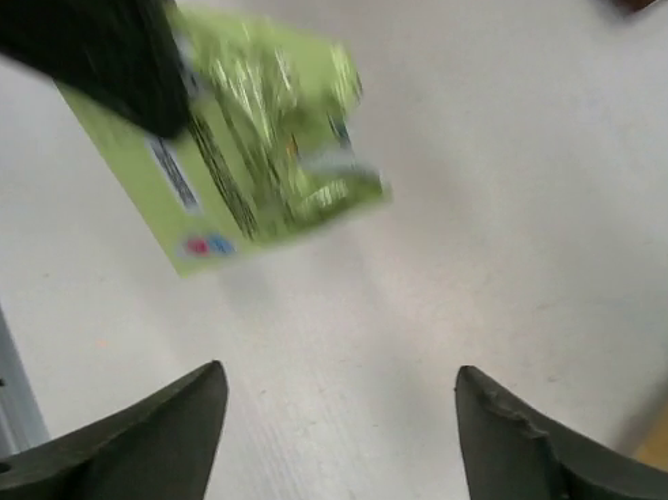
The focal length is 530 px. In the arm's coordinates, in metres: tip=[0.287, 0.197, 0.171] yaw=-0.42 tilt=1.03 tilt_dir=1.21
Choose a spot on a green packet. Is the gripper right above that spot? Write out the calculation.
Green packet: at (263, 169)
Where the gripper would land: (378, 387)
Offset right in the image ~ -0.026 m
Offset up in the image ~ 0.065 m
Image right, in the arm's axes = (cos(yaw), sin(yaw)) = (cos(-0.42), sin(-0.42)) = (0.913, -0.408)
Image up, in the arm's axes = (-sin(yaw), cos(yaw)) = (0.408, 0.913)
Move = offset right * image right + offset up * image up = -0.026 * (0.913, -0.408) + 0.065 * (0.408, 0.913) = (0.003, 0.070) m
New position = tip + move = (0.287, 0.197) + (0.003, 0.070) = (0.290, 0.267) m
Distance to move = sqrt(0.003**2 + 0.070**2) = 0.070 m
Lined up (within 0.02 m)? 0.070 >= 0.02, so no
